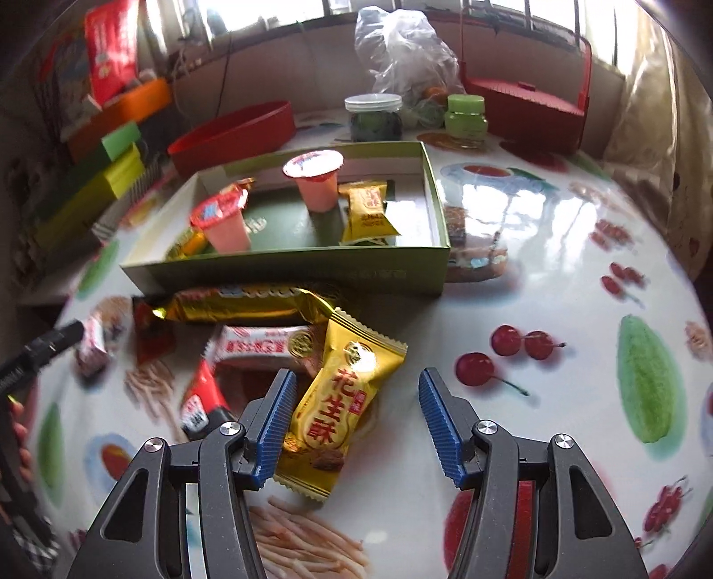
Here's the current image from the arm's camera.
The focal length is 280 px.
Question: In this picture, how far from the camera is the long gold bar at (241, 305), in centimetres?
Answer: 14 cm

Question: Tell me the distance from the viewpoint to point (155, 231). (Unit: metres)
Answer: 0.20 m

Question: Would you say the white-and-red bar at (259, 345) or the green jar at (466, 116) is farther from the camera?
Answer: The green jar

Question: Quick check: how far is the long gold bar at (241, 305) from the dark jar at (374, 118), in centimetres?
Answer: 27 cm

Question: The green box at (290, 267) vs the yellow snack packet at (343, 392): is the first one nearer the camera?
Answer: No

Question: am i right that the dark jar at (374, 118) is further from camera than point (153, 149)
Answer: No

